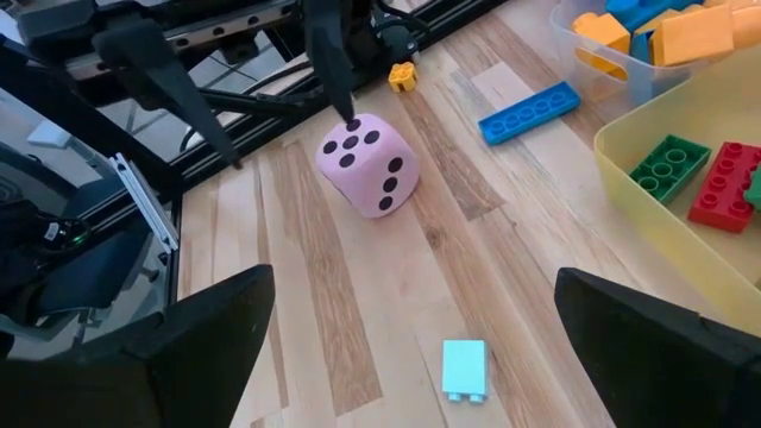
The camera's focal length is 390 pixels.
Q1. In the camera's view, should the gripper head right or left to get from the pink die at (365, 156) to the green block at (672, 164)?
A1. right

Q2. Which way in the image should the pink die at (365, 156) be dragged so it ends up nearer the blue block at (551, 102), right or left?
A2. right

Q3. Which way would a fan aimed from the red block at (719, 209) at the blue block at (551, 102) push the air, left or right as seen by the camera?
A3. left

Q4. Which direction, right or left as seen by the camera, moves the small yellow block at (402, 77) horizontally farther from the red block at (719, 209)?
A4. left

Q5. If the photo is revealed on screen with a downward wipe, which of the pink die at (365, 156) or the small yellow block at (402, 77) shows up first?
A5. the small yellow block

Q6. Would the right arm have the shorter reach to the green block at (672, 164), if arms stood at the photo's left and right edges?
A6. yes

